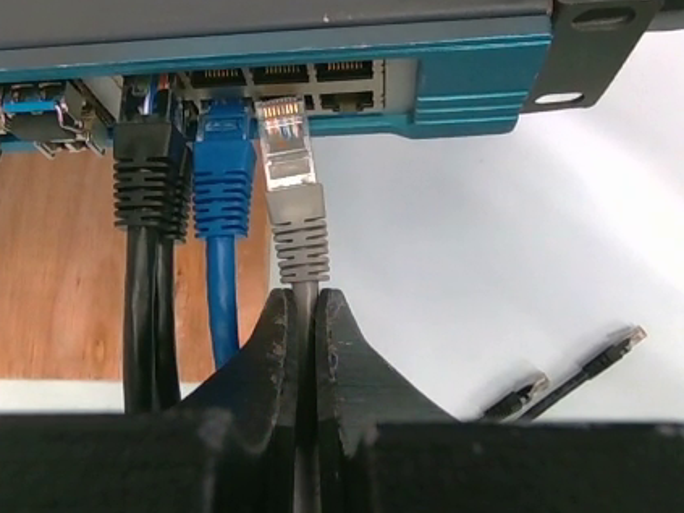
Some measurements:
Taking depth into account, the blue plug seen at (220, 152) and the spot at (333, 280) are 29 cm apart.
The estimated depth of the blue plug seen at (220, 152) from the camera is 14 cm.
The picture puts the black plug seen at (151, 169) at a depth of 13 cm.
The depth of the spot at (316, 80) is 14 cm.
Looking through the camera, the spot at (57, 4) is about 12 cm away.
Along the camera's viewing axis, the spot at (164, 274) is 13 cm out.
The z-distance from the camera to the spot at (126, 115) is 13 cm.
The distance between the lens and the spot at (628, 0) is 12 cm.
